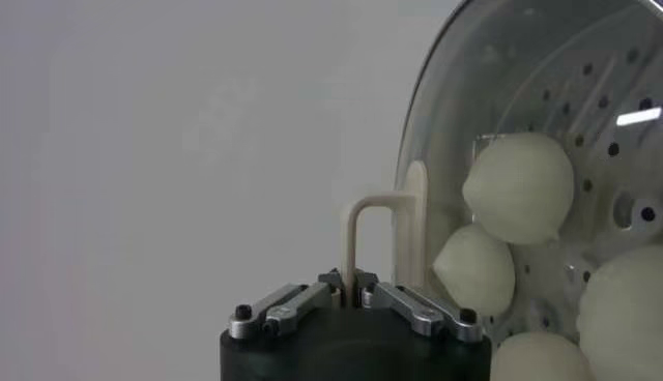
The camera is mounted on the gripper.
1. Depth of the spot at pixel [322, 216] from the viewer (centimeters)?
Approximately 50.2 centimeters.
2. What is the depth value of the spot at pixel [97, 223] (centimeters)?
The depth is 48.3 centimeters.
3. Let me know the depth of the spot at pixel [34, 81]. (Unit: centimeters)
Estimated at 46.4 centimeters.
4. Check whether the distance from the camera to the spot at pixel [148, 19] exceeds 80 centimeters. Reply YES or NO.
NO
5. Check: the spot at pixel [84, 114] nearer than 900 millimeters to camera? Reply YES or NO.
YES
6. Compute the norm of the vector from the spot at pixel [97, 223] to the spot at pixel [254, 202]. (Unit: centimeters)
About 22.6 centimeters.
